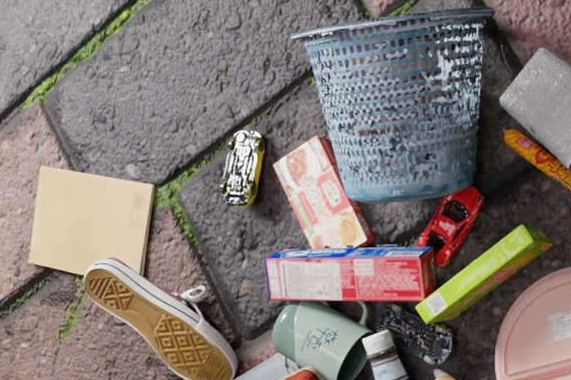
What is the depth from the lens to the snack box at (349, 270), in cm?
111.1
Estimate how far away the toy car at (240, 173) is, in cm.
121.3
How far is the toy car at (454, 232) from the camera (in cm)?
109.4
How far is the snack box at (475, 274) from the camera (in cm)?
104.9
